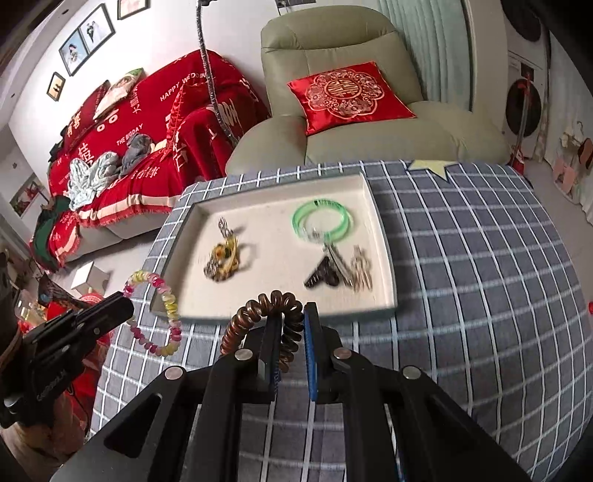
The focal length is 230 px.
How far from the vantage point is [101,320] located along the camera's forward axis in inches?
4.69

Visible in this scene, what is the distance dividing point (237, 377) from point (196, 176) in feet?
3.096

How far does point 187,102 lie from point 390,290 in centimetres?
104.7

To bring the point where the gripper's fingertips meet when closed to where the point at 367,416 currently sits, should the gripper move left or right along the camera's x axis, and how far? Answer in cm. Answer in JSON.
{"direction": "right", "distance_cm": 2.0}

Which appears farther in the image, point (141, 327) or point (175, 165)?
point (175, 165)

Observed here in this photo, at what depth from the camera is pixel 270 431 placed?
170mm

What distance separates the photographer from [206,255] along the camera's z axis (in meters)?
0.328

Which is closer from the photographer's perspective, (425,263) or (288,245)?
(425,263)

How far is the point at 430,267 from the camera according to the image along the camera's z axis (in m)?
0.231

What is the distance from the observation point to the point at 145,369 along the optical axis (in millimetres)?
237

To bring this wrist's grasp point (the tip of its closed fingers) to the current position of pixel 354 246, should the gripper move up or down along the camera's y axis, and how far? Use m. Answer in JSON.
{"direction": "up", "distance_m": 0.045}

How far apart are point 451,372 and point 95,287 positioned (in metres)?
1.812

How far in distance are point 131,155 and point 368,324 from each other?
1581 millimetres

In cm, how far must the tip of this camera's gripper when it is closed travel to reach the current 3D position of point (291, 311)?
1.9

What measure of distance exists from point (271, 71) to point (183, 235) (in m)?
1.024

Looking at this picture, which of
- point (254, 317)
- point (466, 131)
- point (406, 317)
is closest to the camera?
point (254, 317)

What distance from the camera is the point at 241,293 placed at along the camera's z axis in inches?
10.73

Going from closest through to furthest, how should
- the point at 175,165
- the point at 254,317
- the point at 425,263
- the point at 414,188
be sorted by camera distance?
the point at 254,317 → the point at 425,263 → the point at 414,188 → the point at 175,165

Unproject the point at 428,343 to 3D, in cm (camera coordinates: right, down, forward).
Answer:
(13.7, 8.9, 18.3)

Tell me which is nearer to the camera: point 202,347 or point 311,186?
point 202,347

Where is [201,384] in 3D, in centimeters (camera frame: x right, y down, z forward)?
(-3.1, 4.5, 6.4)

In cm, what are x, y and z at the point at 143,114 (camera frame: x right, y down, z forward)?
(-102.1, -96.1, 111.9)

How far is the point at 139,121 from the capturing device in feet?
3.743

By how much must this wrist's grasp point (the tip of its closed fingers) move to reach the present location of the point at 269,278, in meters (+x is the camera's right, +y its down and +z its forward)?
(-0.027, -0.006, 0.147)

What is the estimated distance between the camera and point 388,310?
19.0cm

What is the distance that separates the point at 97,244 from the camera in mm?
1262

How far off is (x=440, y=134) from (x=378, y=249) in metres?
0.590
